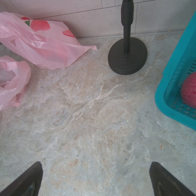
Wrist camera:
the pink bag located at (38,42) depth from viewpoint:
30.0 centimetres
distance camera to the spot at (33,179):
7.6 centimetres
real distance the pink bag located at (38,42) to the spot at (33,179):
31.7 centimetres
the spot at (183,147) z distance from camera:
24.9 centimetres
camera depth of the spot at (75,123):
33.5 centimetres
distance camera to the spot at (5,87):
35.7 centimetres
